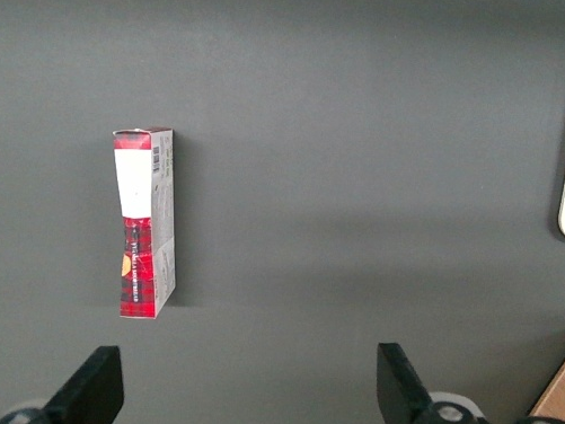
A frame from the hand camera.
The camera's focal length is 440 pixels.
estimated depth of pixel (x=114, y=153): 52.7 cm
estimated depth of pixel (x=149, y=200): 44.5 cm
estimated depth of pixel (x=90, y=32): 49.7 cm
